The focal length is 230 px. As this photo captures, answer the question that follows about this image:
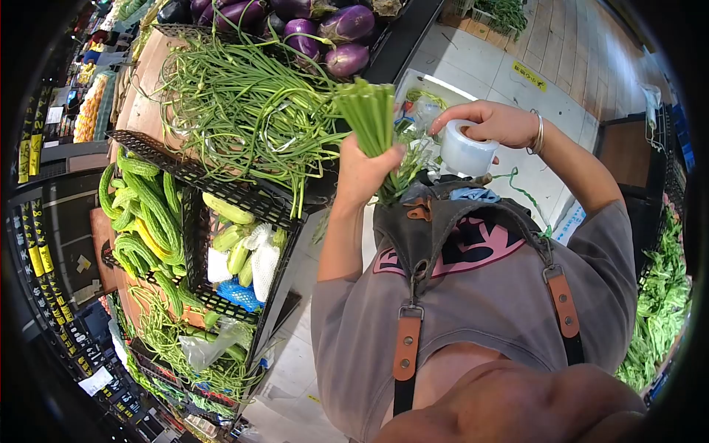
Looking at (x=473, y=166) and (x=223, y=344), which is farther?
(x=223, y=344)

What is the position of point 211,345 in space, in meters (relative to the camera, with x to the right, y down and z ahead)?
(-0.526, 0.437, 0.622)

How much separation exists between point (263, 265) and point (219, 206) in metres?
0.21

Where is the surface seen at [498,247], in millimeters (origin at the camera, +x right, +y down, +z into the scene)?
(156, 24, 213)

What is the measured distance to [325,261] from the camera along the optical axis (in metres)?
0.36

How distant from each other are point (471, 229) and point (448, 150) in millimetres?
98

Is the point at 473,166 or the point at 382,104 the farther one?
the point at 473,166

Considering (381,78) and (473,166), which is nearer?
(473,166)

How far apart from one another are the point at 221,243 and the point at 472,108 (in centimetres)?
64.7

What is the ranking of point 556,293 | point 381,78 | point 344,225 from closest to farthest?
point 556,293
point 344,225
point 381,78

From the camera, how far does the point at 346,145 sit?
0.26 meters

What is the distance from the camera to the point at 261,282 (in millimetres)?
613

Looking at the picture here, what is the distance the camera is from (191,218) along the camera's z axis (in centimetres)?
54.2

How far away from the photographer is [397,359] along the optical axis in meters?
0.18

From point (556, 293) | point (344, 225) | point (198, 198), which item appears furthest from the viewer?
point (198, 198)

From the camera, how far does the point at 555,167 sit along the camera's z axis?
212mm

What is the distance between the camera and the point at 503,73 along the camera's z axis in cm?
106.4

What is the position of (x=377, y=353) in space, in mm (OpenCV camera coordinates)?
(21, 126, 198)

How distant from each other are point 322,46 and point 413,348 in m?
0.53

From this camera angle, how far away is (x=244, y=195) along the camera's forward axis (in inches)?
21.71

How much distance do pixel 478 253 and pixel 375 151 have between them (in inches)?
6.37

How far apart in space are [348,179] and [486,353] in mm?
235

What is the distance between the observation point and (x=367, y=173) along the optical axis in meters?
0.26
